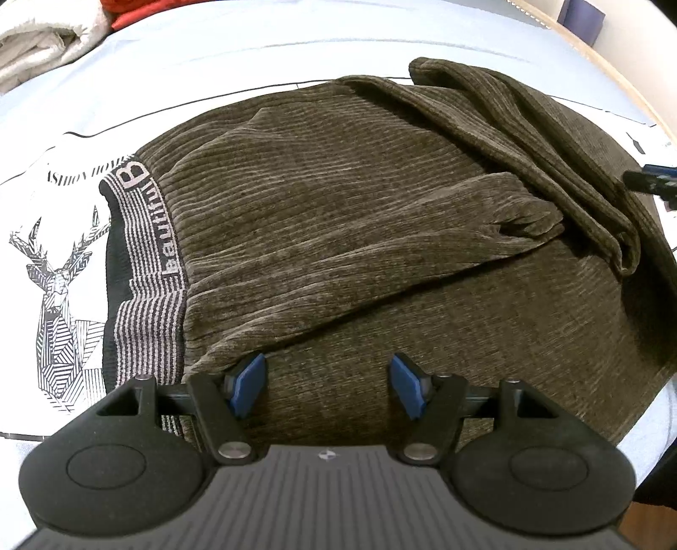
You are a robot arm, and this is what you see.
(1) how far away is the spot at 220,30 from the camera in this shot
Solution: Around 37.0 cm.
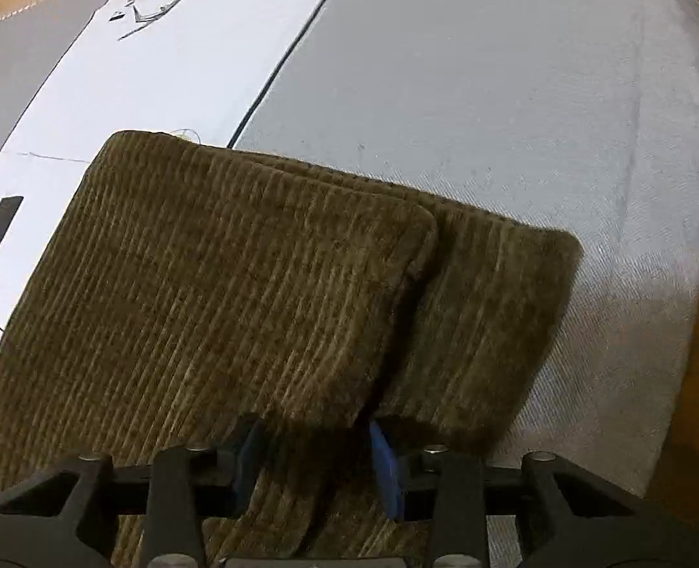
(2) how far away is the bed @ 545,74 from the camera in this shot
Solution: Around 21.2 cm.
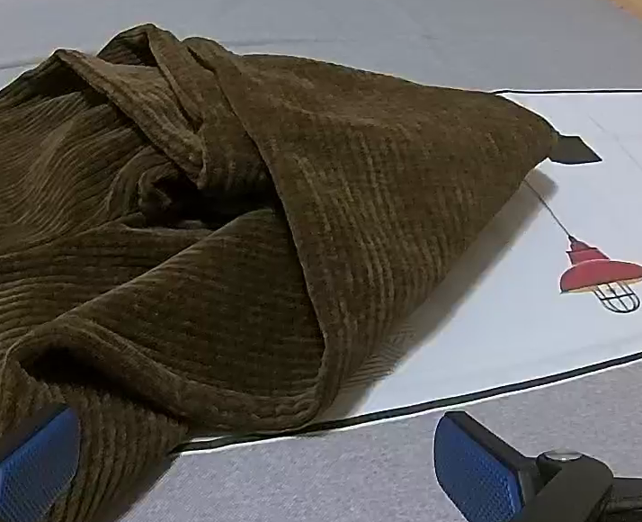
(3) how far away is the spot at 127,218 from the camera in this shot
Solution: Around 39.0 cm.
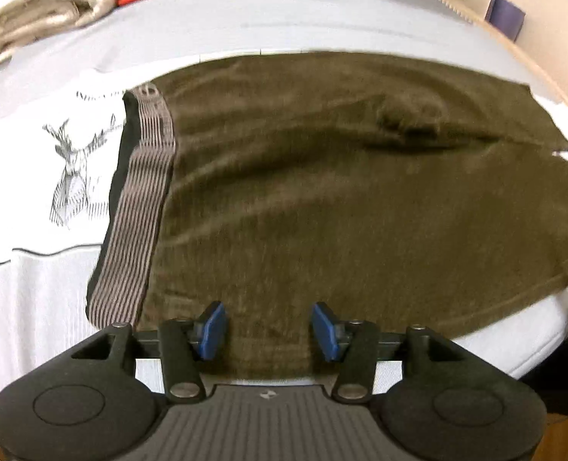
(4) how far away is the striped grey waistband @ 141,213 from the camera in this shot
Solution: Around 20.8 cm.
